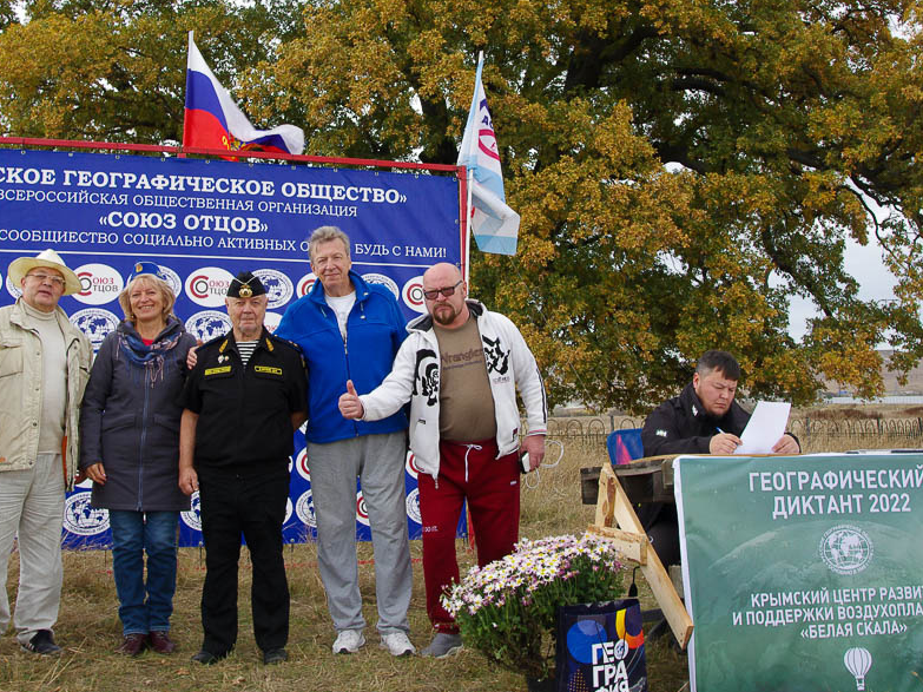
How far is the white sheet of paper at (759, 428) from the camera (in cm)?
428.9
